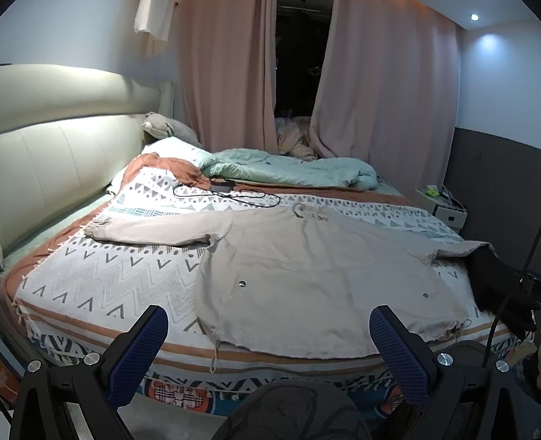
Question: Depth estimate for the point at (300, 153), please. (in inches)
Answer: Approx. 70.0 inches

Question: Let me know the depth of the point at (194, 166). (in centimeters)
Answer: Approx. 120.6 centimeters

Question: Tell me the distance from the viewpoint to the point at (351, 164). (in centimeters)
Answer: Approx. 160.7 centimeters

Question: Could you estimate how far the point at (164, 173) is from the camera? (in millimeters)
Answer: Approx. 1026 millimeters

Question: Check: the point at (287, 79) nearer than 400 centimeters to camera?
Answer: Yes

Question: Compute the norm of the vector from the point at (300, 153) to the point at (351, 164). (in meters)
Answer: Approx. 0.393 meters

